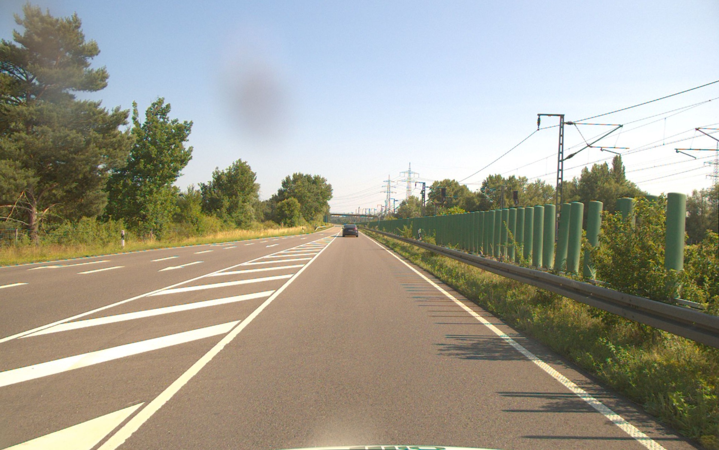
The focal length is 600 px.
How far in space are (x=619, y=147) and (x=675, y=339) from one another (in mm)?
32492

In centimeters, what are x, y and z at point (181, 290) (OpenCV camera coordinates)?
(-413, 147, 1354)

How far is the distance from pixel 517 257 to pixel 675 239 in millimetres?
6624

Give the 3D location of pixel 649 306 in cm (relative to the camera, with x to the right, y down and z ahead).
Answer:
(335, 95, 712)

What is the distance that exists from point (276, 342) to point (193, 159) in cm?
3694

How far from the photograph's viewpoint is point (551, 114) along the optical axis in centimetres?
3694

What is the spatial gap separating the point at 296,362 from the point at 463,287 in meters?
8.24

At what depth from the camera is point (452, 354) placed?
7.16 metres

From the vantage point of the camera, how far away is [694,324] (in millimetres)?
6210

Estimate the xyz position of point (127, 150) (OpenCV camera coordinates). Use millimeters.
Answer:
(-13435, -3826, 34209)

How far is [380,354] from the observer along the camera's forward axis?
723 cm

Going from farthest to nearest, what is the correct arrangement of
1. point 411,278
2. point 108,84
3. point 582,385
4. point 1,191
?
point 108,84 > point 1,191 > point 411,278 > point 582,385

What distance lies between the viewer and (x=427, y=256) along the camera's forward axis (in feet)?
85.9

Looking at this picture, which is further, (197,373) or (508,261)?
(508,261)

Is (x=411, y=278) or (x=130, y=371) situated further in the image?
(x=411, y=278)

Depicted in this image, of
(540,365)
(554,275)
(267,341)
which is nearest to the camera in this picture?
(540,365)

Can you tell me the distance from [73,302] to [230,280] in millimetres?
4990

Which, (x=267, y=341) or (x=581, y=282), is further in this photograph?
(x=581, y=282)

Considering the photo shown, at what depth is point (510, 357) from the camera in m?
7.07

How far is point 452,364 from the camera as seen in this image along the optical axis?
6.74 metres

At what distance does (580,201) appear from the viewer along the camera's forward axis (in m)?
10.5

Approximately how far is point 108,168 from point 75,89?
430 centimetres

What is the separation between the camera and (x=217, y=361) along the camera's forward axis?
22.4 ft
